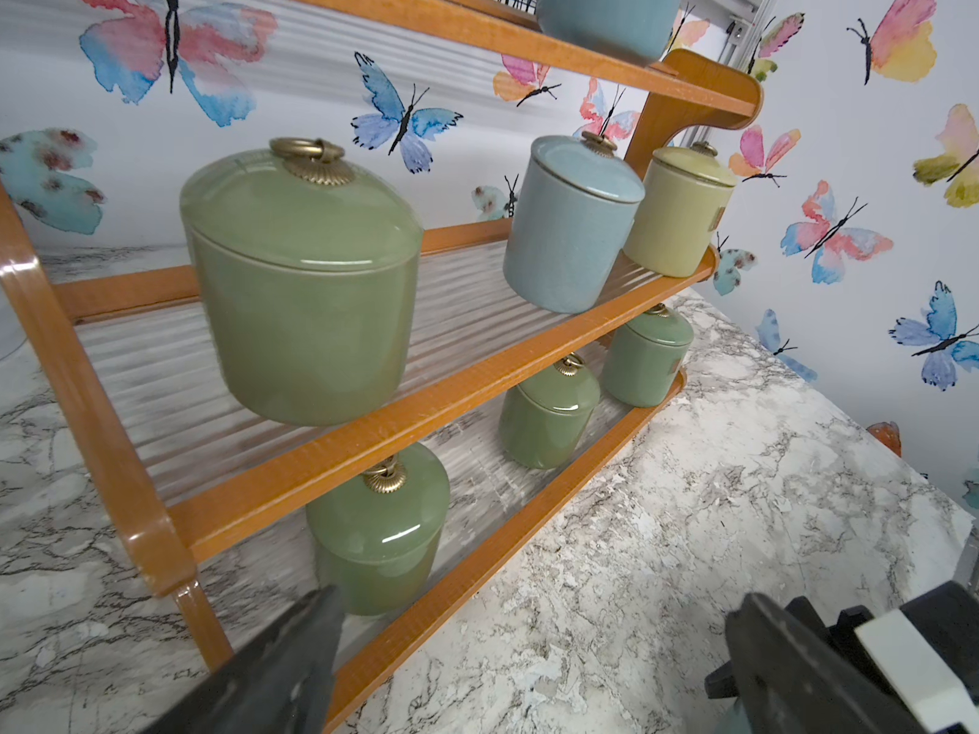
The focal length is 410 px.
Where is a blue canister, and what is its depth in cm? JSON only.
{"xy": [581, 194], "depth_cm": 24.2}
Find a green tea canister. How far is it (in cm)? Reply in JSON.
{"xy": [650, 342], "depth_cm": 40.2}
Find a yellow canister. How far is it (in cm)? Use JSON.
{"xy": [691, 185], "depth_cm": 34.4}
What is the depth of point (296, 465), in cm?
15.3
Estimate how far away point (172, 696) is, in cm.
21.3
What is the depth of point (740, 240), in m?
0.81
